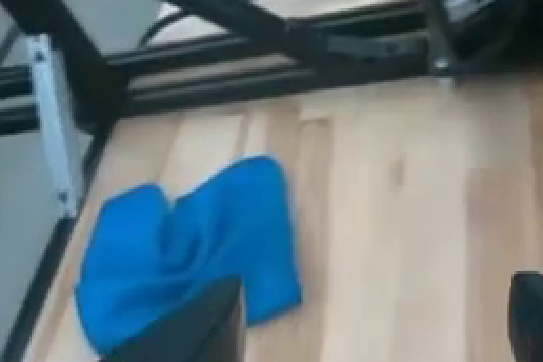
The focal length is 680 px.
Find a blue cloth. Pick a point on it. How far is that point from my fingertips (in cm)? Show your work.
Where the fingertips would meet: pixel (378, 294), depth ≈ 10.9 cm
Blue cloth: pixel (163, 251), depth ≈ 47.7 cm
Forward = object depth - fingertip depth = 47.7 - 10.9 = 36.8 cm
Right of the fingertips ≈ -11.5 cm
Down from the fingertips ≈ 3.2 cm
Total distance = √(forward² + right² + down²) = √(36.8² + (-11.5)² + 3.2²) = 38.7 cm
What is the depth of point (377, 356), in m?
0.412
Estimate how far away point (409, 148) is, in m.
0.504
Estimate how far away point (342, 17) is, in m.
0.599
